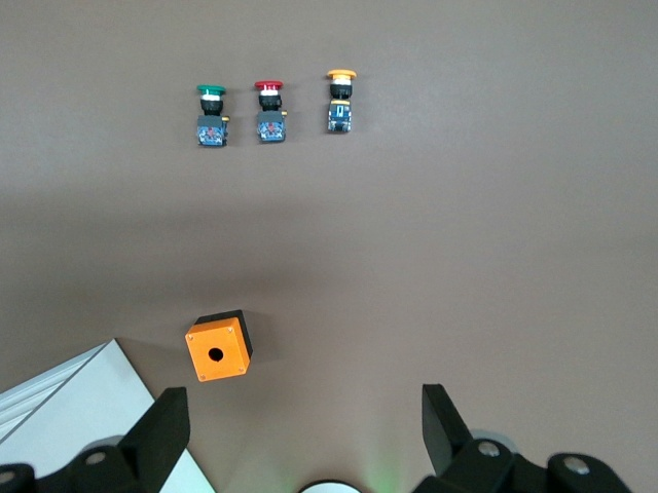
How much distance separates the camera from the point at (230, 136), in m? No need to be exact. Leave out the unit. 0.56
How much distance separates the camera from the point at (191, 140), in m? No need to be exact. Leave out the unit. 0.56
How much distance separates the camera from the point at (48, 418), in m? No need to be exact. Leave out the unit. 0.45
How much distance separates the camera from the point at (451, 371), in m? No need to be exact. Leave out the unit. 0.65
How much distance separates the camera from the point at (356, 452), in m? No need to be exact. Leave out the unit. 0.69
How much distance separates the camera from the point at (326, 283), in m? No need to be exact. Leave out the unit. 0.61
